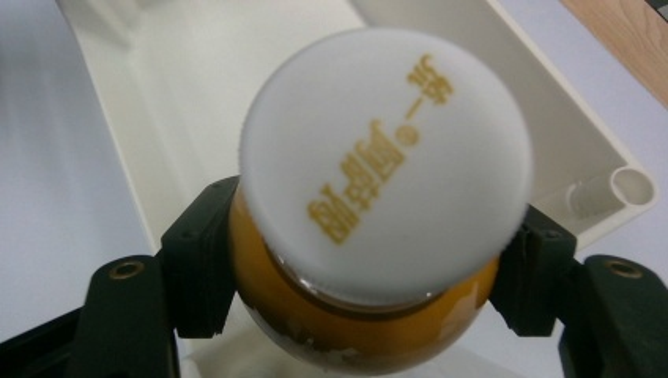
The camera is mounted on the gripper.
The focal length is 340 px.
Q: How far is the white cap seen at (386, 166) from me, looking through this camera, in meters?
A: approx. 0.045 m
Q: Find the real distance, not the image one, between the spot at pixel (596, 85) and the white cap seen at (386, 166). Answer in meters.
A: approx. 0.284 m
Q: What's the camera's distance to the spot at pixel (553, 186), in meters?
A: approx. 0.175 m
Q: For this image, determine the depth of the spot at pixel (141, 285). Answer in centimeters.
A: approx. 6.1 cm
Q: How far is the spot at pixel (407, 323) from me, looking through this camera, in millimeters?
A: approx. 64 mm
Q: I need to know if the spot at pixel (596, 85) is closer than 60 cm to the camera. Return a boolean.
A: true
